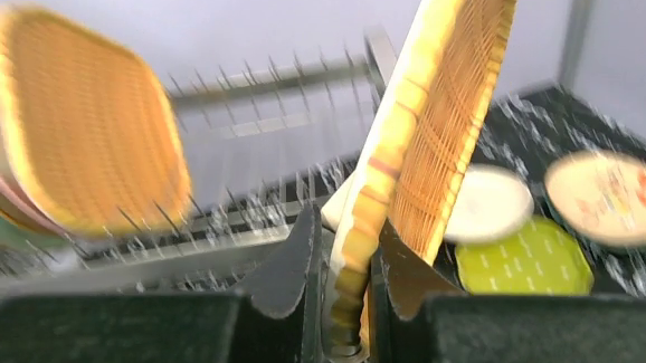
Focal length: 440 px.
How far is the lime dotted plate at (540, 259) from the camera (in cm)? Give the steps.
Real size ≈ 19.3 cm
Edge pixels: (456, 255), (583, 255)
Size in the image = 583 - 456 = 127 px
Distance from the camera = focal length * real size / size in the image = 440 * 19.3 / 127 = 66.9 cm
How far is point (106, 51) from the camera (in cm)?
42.3
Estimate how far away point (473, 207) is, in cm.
78.3
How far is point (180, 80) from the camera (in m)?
0.70
